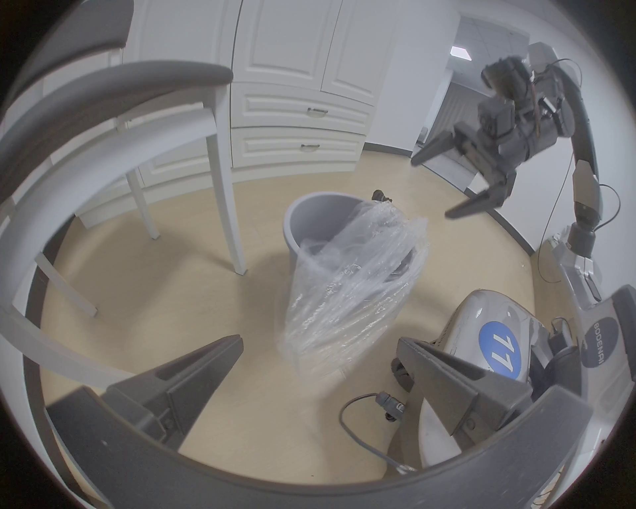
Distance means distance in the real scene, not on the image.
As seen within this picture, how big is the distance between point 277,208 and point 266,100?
0.46 meters

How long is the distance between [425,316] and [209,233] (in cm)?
75.1

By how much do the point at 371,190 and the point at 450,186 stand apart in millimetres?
1574

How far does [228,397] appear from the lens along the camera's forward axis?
0.26 meters

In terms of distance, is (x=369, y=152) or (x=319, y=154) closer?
(x=319, y=154)

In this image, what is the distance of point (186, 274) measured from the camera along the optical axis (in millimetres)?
407

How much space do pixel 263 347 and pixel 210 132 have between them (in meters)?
0.40

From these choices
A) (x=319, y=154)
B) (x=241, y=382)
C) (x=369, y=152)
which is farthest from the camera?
(x=369, y=152)

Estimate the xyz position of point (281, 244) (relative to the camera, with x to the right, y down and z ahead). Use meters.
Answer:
(-0.120, -0.037, 0.551)

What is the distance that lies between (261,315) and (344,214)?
303 millimetres

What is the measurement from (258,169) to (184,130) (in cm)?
70.9

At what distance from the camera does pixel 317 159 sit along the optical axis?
89.8cm

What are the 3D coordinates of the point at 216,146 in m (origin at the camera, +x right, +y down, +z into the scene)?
(-0.150, -0.161, 0.205)

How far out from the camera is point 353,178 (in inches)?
40.50

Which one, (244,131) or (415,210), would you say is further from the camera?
(415,210)

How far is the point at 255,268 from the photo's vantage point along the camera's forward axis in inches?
18.41

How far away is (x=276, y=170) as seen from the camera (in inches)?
32.72

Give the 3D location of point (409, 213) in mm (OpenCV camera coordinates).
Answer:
(518, -238, 885)

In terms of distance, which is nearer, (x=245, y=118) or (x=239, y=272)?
(x=239, y=272)

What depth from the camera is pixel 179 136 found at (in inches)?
5.40

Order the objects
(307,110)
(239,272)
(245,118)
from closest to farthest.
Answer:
(239,272), (245,118), (307,110)

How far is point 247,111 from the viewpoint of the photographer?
0.53 m

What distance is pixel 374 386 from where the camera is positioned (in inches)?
12.48
